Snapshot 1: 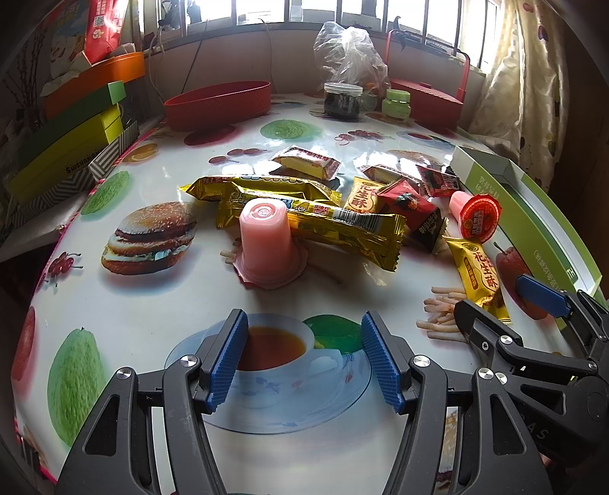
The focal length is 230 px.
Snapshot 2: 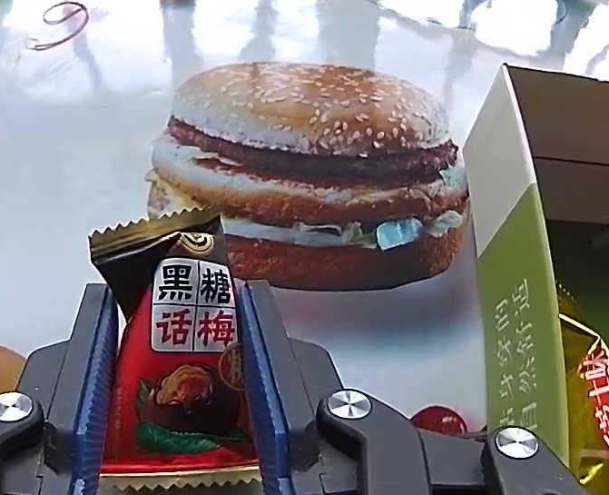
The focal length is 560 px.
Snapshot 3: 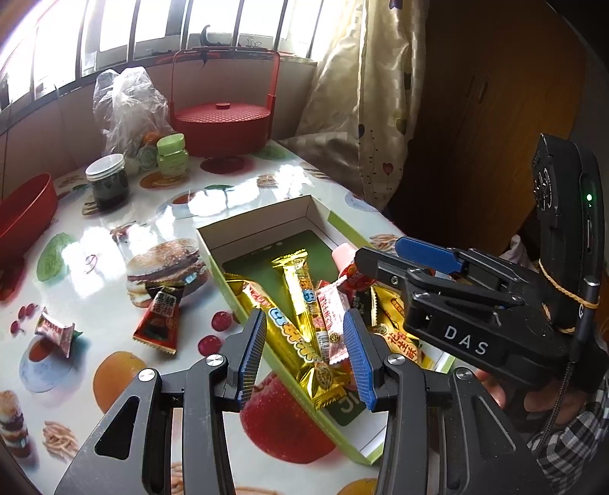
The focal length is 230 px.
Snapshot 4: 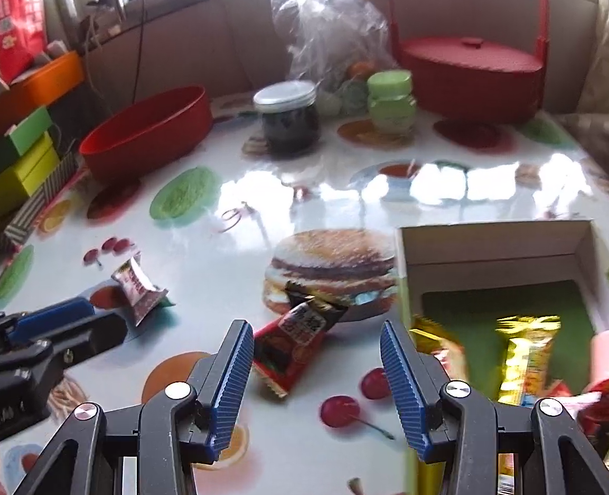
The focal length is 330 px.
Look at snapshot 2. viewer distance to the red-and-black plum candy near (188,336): 10.9 cm
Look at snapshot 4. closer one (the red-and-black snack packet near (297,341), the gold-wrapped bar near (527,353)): the gold-wrapped bar
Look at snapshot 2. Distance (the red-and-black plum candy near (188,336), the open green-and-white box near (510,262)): 7.5 cm
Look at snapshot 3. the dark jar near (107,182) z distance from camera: 24.5 cm
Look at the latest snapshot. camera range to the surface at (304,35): 34.6 cm
